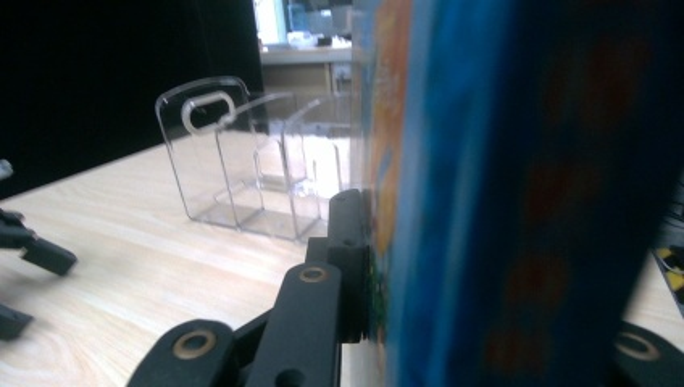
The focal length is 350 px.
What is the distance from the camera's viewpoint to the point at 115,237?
1.324ft

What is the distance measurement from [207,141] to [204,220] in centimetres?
9.4

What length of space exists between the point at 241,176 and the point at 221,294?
0.522 feet

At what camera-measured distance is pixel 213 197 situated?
43.5cm

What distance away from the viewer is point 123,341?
266 mm

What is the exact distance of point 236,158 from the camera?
405 mm

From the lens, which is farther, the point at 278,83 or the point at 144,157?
the point at 278,83

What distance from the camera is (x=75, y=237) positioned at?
0.411m

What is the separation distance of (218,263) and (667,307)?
36.9 cm

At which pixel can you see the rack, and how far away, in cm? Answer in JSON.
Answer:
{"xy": [250, 165], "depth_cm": 43.1}

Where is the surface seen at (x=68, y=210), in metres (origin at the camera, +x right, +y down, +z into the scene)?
(-0.378, 0.022, 0.482)

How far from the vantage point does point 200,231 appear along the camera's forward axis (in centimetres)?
40.4

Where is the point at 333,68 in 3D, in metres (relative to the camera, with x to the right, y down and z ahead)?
(-0.037, -0.641, 1.772)

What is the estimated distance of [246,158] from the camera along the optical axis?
421 mm

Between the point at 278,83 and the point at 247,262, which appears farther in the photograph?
the point at 278,83

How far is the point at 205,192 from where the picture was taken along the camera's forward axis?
0.427 m

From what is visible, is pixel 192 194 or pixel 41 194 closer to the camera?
pixel 192 194

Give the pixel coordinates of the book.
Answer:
(515, 194)

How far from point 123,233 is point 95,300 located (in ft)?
0.395
